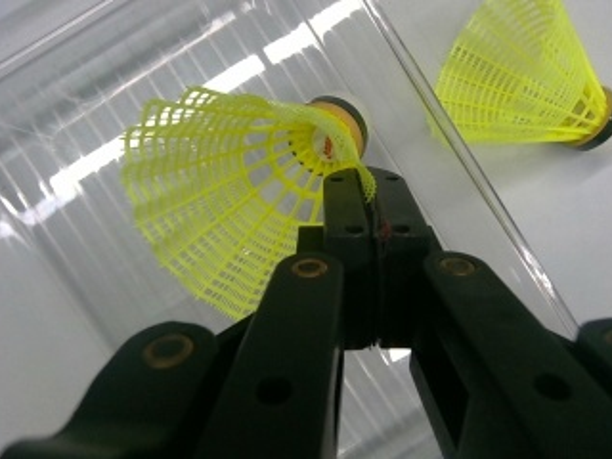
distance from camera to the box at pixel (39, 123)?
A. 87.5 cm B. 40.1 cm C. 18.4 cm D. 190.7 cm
C. 18.4 cm
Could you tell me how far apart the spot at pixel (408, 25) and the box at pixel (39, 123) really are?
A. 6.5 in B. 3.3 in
A. 6.5 in
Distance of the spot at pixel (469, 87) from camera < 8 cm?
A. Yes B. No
B. No
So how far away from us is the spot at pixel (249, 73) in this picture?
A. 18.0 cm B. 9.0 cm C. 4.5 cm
A. 18.0 cm
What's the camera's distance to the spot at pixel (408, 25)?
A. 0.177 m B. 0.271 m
A. 0.177 m
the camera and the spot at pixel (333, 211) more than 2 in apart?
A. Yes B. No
A. Yes
